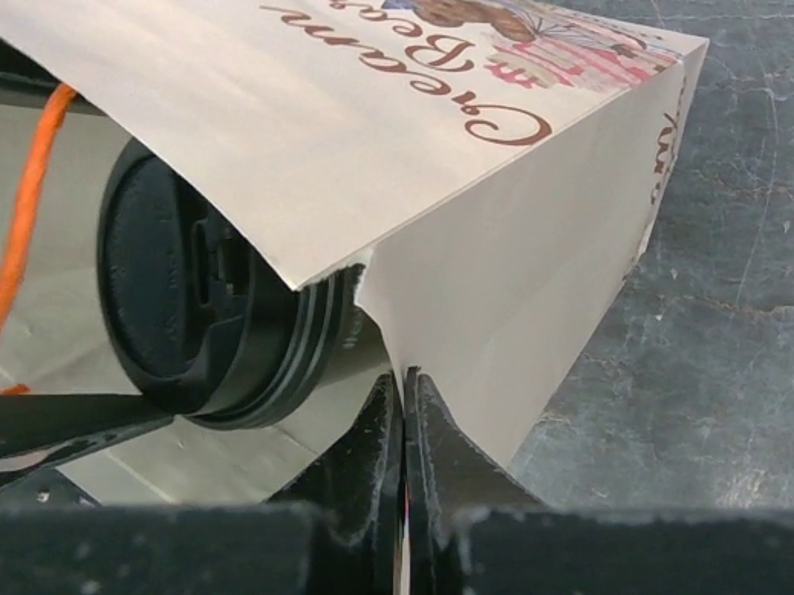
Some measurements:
> The gripper needs to line up with the paper bag at x=423, y=130; what side-to-side move does that take?
4 mm to the right
> How much reach is still needed along the approach axis to get level with the paper bag at x=423, y=130?
44 mm
